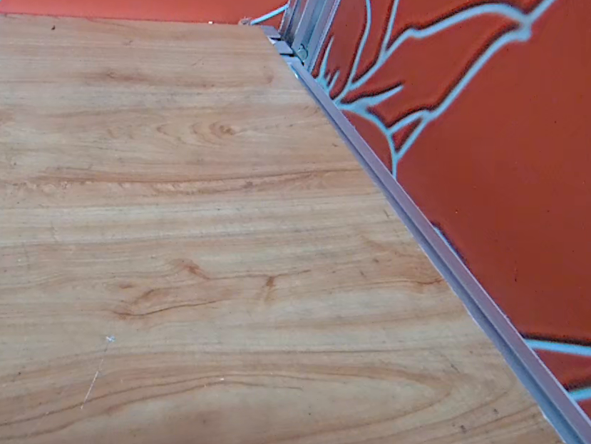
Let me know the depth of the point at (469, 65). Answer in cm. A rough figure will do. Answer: 40 centimeters
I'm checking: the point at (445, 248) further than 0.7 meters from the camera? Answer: No
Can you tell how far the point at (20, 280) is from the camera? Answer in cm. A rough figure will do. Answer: 19 centimeters
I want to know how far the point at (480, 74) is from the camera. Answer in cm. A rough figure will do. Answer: 39 centimeters
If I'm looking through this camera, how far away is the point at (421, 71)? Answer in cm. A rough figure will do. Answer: 43 centimeters
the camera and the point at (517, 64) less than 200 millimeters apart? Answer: No
